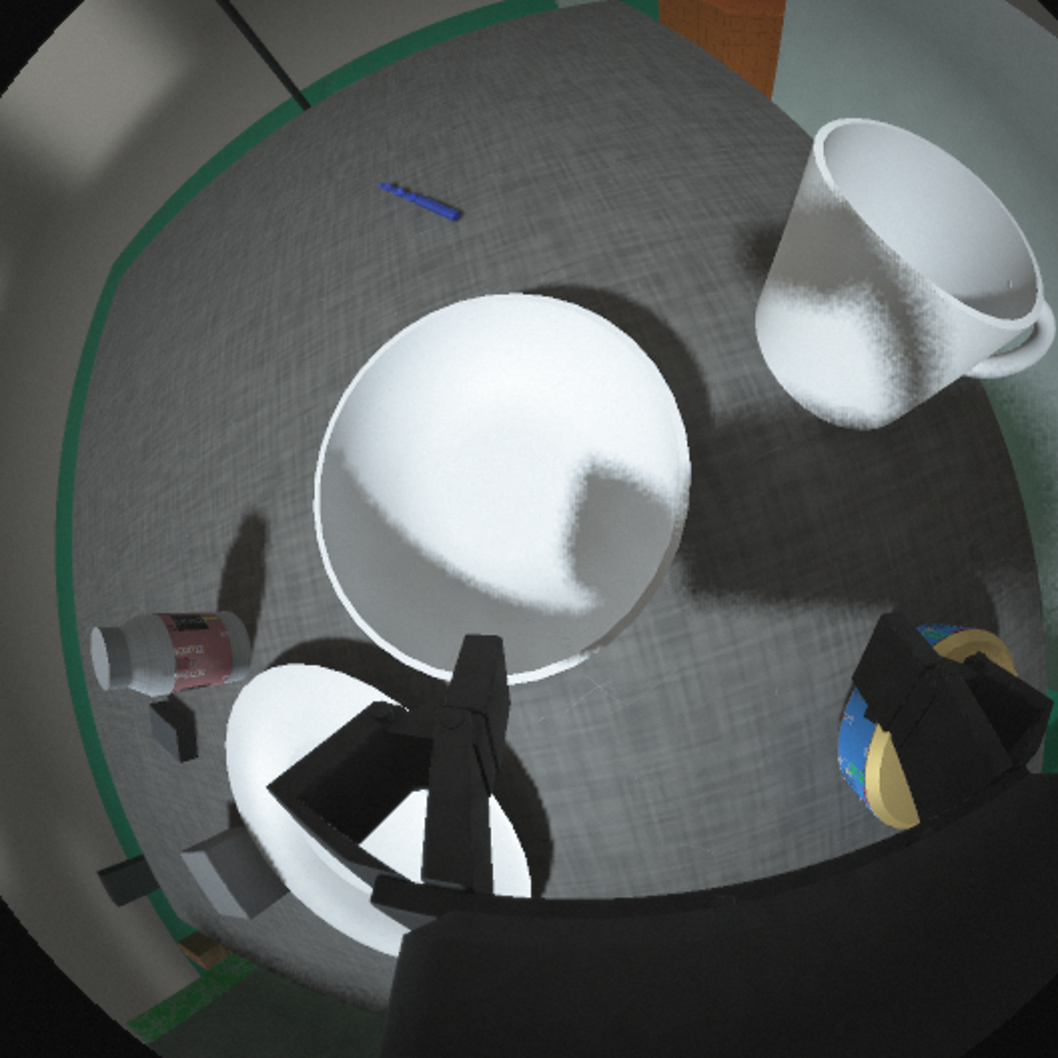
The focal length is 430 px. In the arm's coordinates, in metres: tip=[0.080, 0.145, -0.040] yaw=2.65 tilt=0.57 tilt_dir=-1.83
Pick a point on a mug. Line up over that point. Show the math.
Mug: at (874, 305)
Spot straight below the gripper: (686, 637)
Error right in the image ≈ 0.051 m
Error up in the image ≈ 0.094 m
Image right, in the arm's axes = (cos(yaw), sin(yaw)) = (cos(2.65), sin(2.65)) = (-0.882, 0.472)
Image up, in the arm's axes = (-sin(yaw), cos(yaw)) = (-0.472, -0.882)
Move = error right * image right + error up * image up = 0.051 * (-0.882, 0.472) + 0.094 * (-0.472, -0.882) = (-0.089, -0.059) m
Goal = tip + move = (0.080, 0.145) + (-0.089, -0.059) = (-0.009, 0.086) m
Distance to move = sqrt((-0.089)^2 + (-0.059)^2) = 0.107 m
Lined up already (within 0.02 m)? 0.107 >= 0.02, so no
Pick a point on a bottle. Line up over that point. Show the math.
Bottle: at (171, 652)
Spot straight below the gripper: (686, 637)
Error right in the image ≈ -0.229 m
Error up in the image ≈ -0.026 m
Image right, in the arm's axes = (cos(yaw), sin(yaw)) = (cos(2.65), sin(2.65)) = (-0.882, 0.472)
Image up, in the arm's axes = (-sin(yaw), cos(yaw)) = (-0.472, -0.882)
Move = error right * image right + error up * image up = -0.229 * (-0.882, 0.472) + (-0.026) * (-0.472, -0.882) = (0.214, -0.085) m
Goal = tip + move = (0.080, 0.145) + (0.214, -0.085) = (0.294, 0.060) m
Distance to move = sqrt(0.214^2 + (-0.085)^2) = 0.230 m
Lined up already (within 0.02 m)? 0.230 >= 0.02, so no
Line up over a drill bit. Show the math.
Drill bit: at (423, 203)
Spot straight below the gripper: (686, 637)
Error right in the image ≈ -0.135 m
Error up in the image ≈ 0.236 m
Image right, in the arm's axes = (cos(yaw), sin(yaw)) = (cos(2.65), sin(2.65)) = (-0.882, 0.472)
Image up, in the arm's axes = (-sin(yaw), cos(yaw)) = (-0.472, -0.882)
Move = error right * image right + error up * image up = -0.135 * (-0.882, 0.472) + 0.236 * (-0.472, -0.882) = (0.008, -0.272) m
Goal = tip + move = (0.080, 0.145) + (0.008, -0.272) = (0.088, -0.127) m
Distance to move = sqrt(0.008^2 + (-0.272)^2) = 0.272 m
Lined up already (within 0.02 m)? 0.272 >= 0.02, so no
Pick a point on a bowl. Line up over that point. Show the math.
Bowl: at (501, 485)
Spot straight below the gripper: (686, 637)
Error right in the image ≈ -0.073 m
Error up in the image ≈ 0.060 m
Image right, in the arm's axes = (cos(yaw), sin(yaw)) = (cos(2.65), sin(2.65)) = (-0.882, 0.472)
Image up, in the arm's axes = (-sin(yaw), cos(yaw)) = (-0.472, -0.882)
Move = error right * image right + error up * image up = -0.073 * (-0.882, 0.472) + 0.060 * (-0.472, -0.882) = (0.036, -0.087) m
Goal = tip + move = (0.080, 0.145) + (0.036, -0.087) = (0.116, 0.058) m
Distance to move = sqrt(0.036^2 + (-0.087)^2) = 0.094 m
Lined up already (within 0.02 m)? 0.094 >= 0.02, so no
